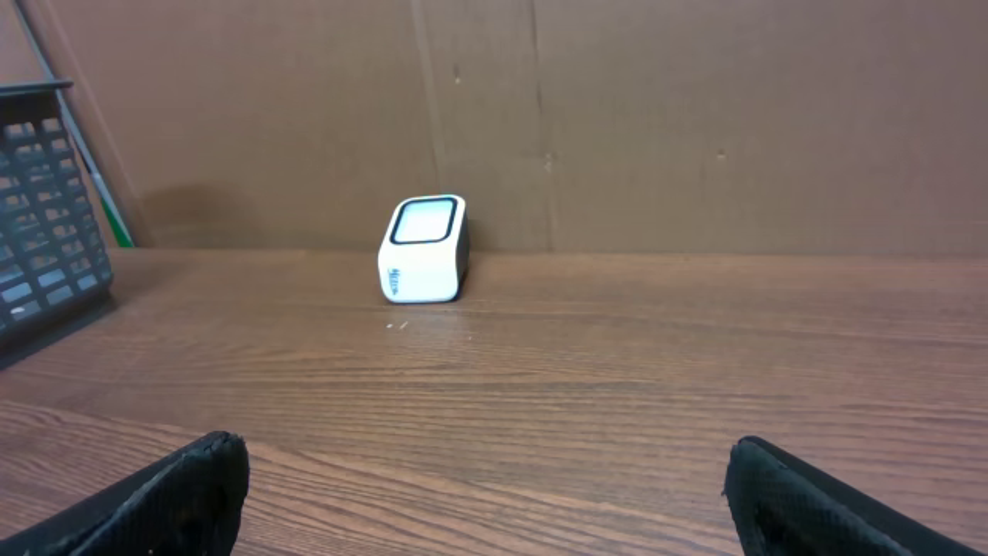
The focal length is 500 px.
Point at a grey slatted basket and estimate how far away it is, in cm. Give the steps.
Pixel: (56, 275)
Edge pixels: (56, 81), (56, 317)
Span in the image = 317 - 81 = 236 px
True span: about 27.1 cm
Depth = focal length * true span / span in the image = 500 * 27.1 / 236 = 57.4 cm
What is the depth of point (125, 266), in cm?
82.9
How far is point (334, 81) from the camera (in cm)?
65.5
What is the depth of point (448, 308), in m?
0.550
